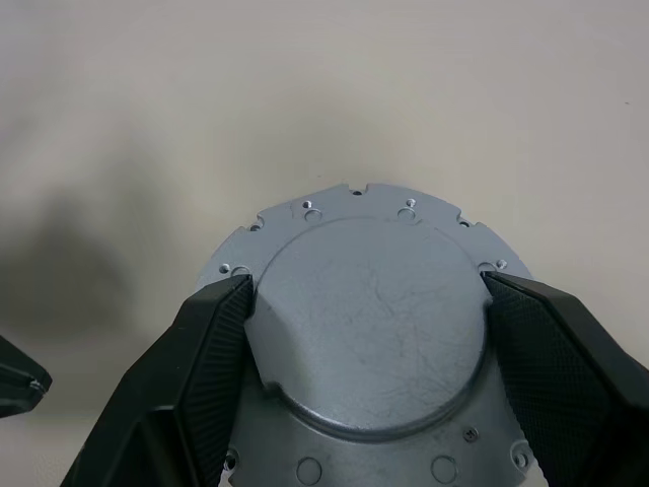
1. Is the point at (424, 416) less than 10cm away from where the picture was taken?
yes
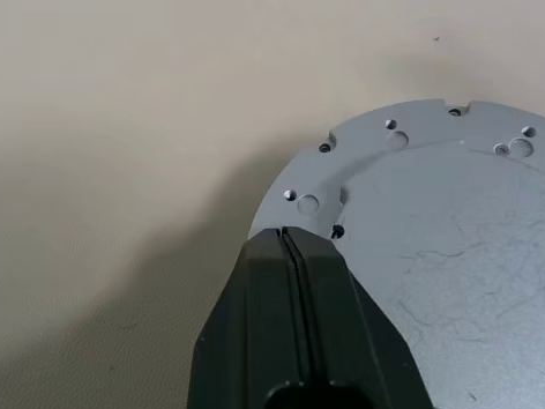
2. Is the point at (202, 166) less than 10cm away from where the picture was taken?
no
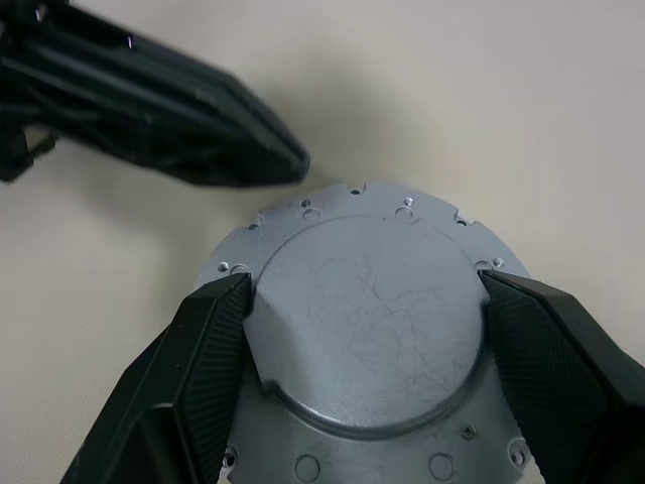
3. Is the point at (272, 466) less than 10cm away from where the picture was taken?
yes
